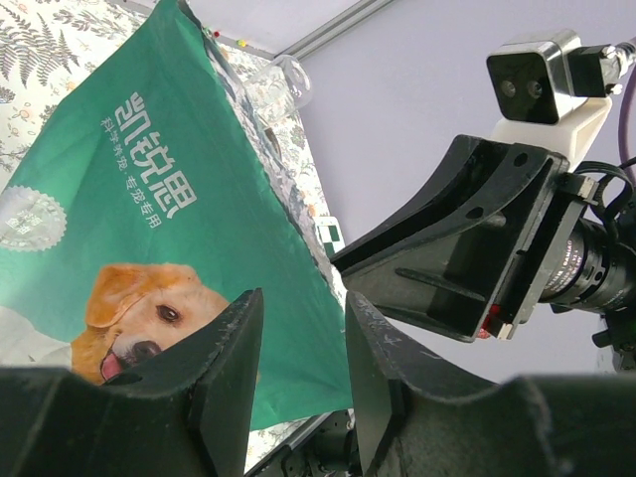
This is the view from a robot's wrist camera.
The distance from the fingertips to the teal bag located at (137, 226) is twelve centimetres.
